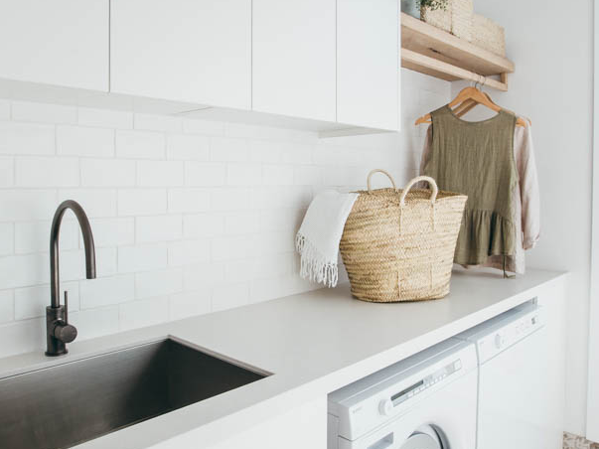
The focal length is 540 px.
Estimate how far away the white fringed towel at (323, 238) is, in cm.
180.2
